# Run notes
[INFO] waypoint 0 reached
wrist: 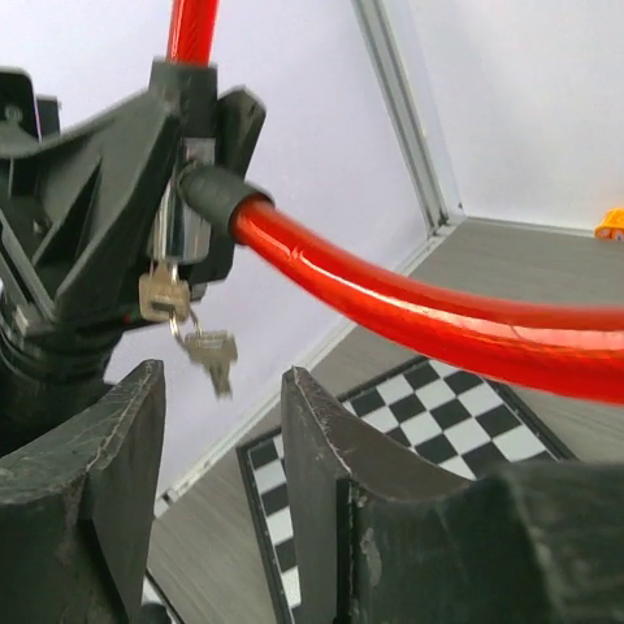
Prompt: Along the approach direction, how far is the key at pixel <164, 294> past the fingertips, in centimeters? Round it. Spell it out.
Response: five centimetres

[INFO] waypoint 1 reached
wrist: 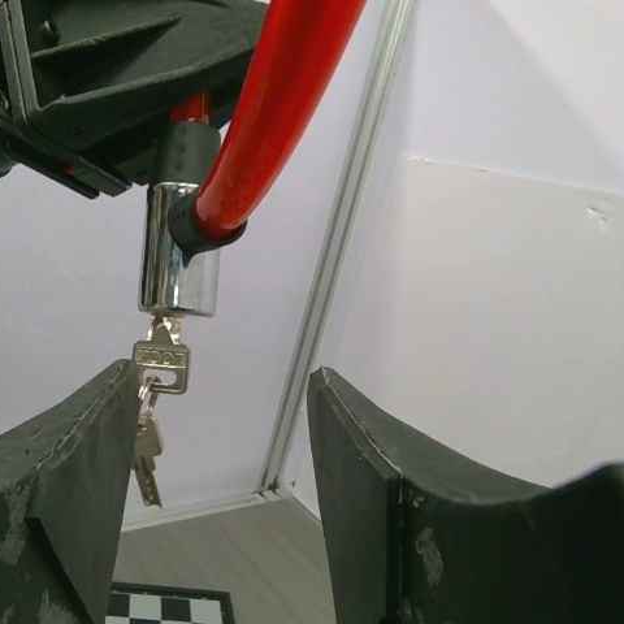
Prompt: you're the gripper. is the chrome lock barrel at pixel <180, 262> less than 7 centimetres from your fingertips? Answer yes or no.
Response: yes

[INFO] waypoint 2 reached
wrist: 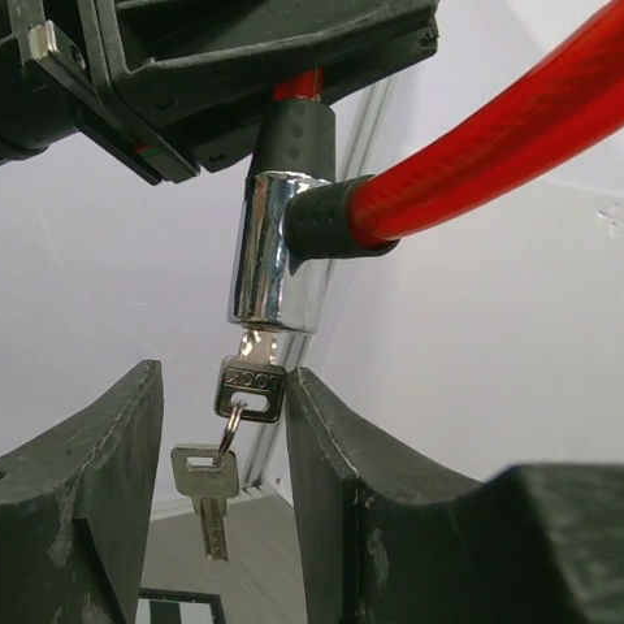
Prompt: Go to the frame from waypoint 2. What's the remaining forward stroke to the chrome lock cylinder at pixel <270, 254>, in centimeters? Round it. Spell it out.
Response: two centimetres

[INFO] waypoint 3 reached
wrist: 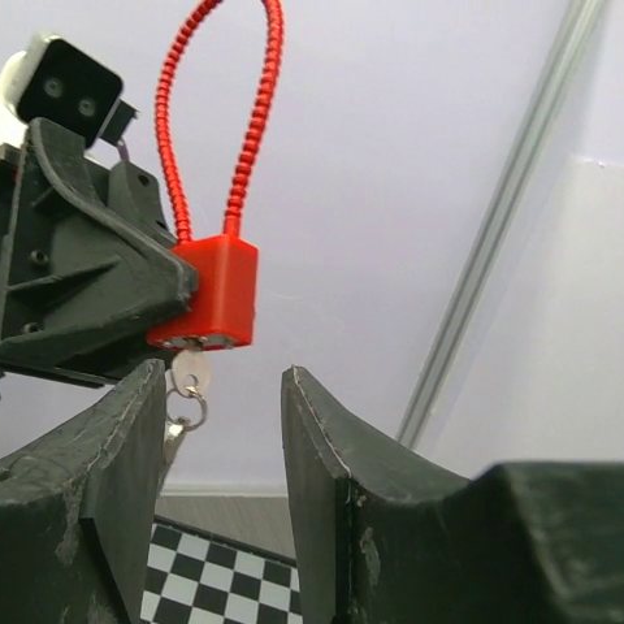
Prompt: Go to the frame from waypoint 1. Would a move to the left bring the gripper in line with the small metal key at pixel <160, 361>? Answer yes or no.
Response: yes

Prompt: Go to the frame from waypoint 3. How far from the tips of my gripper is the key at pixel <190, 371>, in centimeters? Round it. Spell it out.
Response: two centimetres

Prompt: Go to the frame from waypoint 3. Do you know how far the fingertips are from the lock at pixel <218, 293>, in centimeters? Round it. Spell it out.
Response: three centimetres

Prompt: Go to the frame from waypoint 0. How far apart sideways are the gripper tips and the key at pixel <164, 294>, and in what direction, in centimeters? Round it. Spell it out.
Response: left: two centimetres

